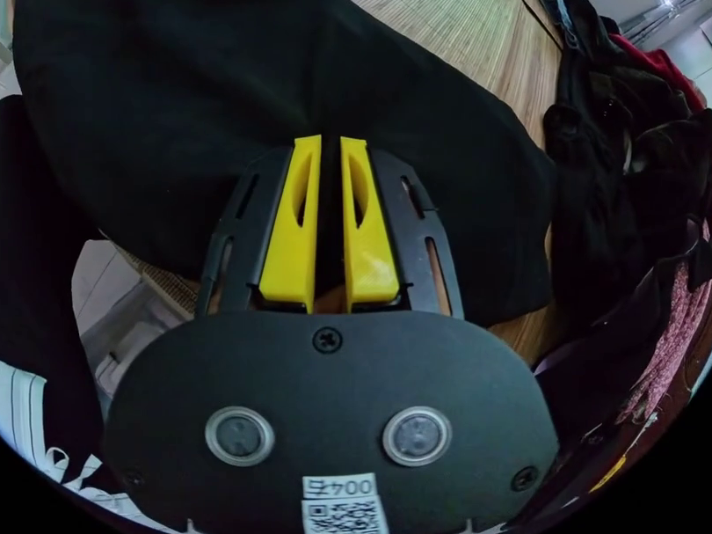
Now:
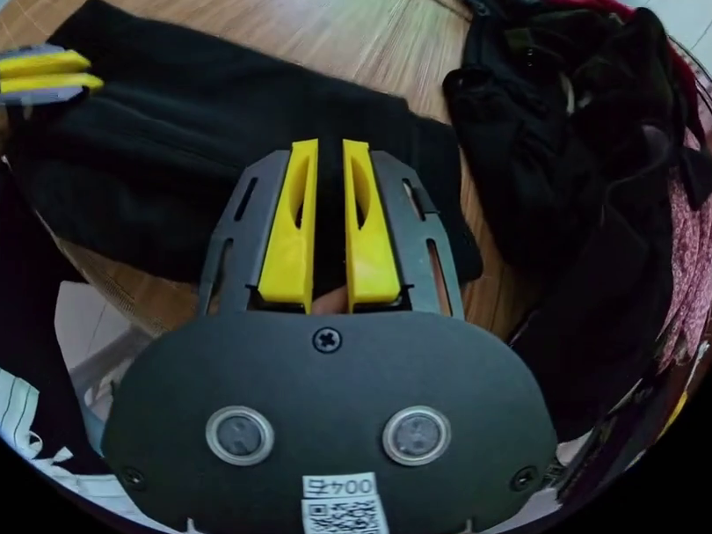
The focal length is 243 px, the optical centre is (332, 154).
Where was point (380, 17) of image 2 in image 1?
[498, 25]
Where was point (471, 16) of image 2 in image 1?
[561, 42]
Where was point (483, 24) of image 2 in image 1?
[574, 58]
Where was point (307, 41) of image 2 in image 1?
[442, 34]
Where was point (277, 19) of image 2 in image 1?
out of view
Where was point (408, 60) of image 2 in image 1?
[521, 81]
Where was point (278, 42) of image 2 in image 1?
[415, 26]
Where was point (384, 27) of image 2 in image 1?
[502, 38]
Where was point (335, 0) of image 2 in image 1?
out of view
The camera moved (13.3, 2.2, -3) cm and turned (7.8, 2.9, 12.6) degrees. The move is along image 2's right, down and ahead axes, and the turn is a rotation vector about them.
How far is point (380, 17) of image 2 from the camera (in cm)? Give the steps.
In image 1: (498, 25)
Lens distortion: too large to triangulate
Depth by eye ≈ 41.0 cm
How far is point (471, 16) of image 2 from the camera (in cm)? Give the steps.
In image 1: (561, 42)
Lens distortion: too large to triangulate
Depth by eye ≈ 52.6 cm
